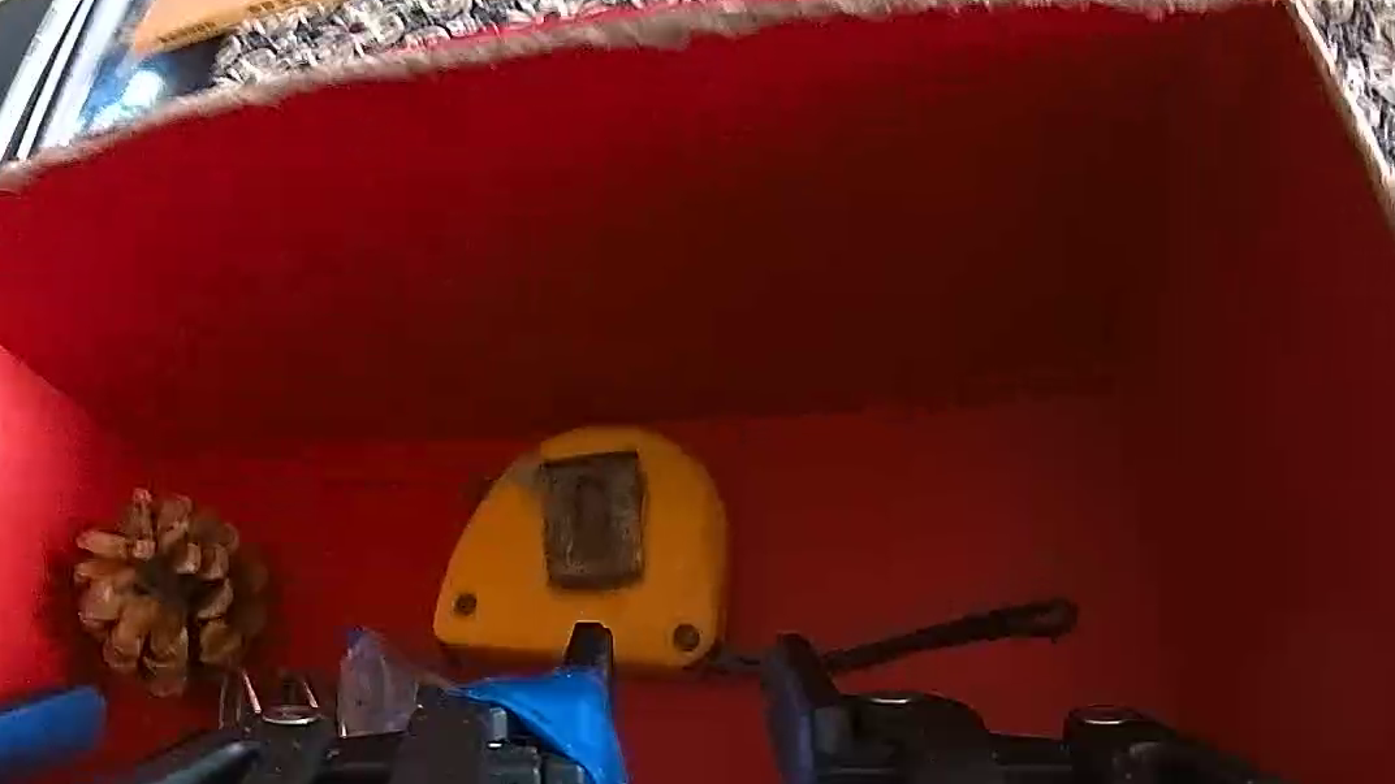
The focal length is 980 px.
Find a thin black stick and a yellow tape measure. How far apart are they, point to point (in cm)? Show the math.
Thin black stick: pixel (959, 632), depth ≈ 19.6 cm
Yellow tape measure: pixel (595, 554), depth ≈ 20.2 cm
Difference in the image plane ≈ 7.8 cm
Depth difference = 20.2 - 19.6 = 0.6 cm
Straight-line distance = √(difference in the image plane² + depth difference²) = √(7.8² + 0.6²) = 7.8 cm
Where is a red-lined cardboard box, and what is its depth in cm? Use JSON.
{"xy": [569, 268], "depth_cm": 17.7}
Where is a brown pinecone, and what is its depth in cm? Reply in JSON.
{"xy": [172, 593], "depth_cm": 20.7}
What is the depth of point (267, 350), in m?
0.204
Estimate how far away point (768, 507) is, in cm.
21.8
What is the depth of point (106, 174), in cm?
15.1
